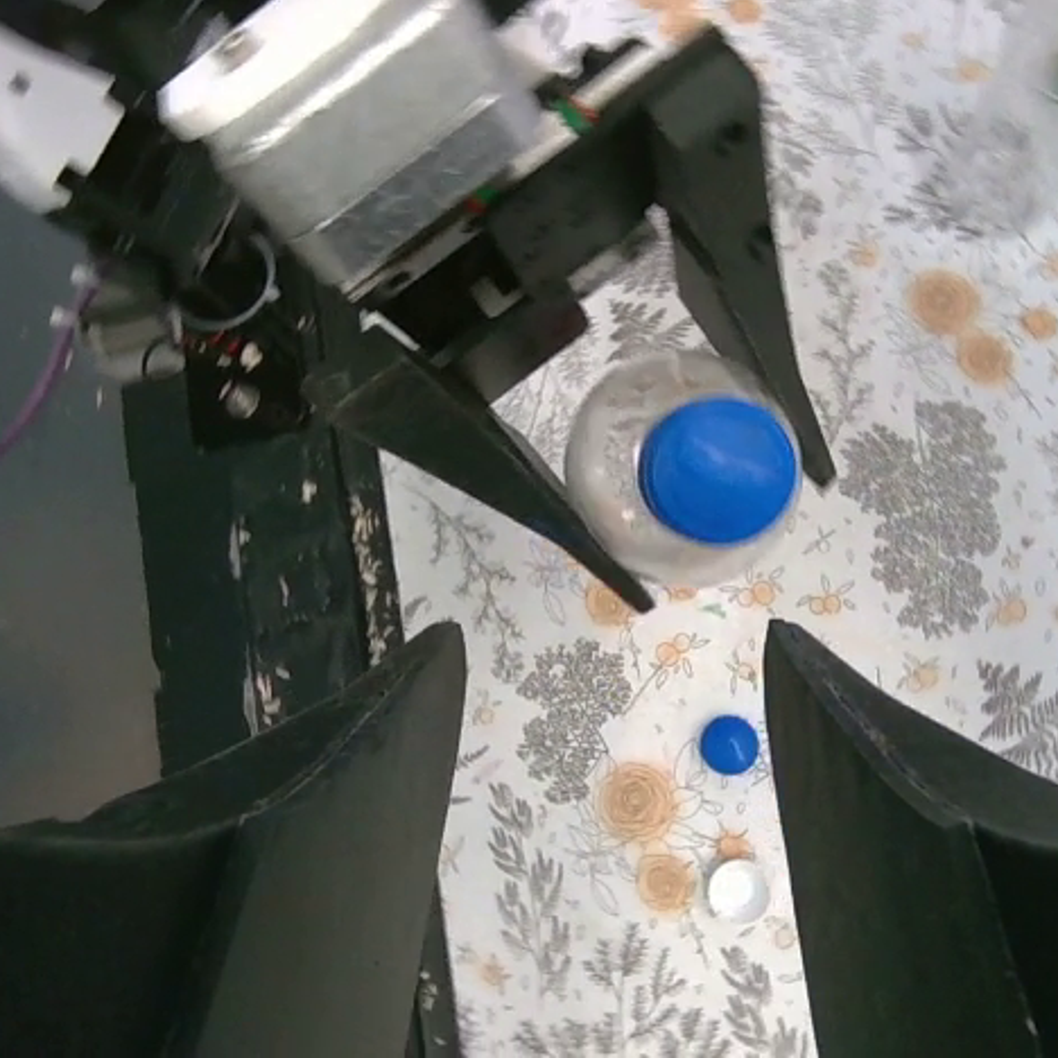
**Pushing the blue cap at (720, 460) leftward: does that bring it nearer the image centre?**
yes

**If you covered the half of the photo that does show the blue cap at (720, 460), which half would stay visible, right or left?**
left

**After exchanging the positions of the white cap at (735, 887) and the blue cap at (720, 460), would the camera see the blue cap at (720, 460) as the nearer of the two?**
no

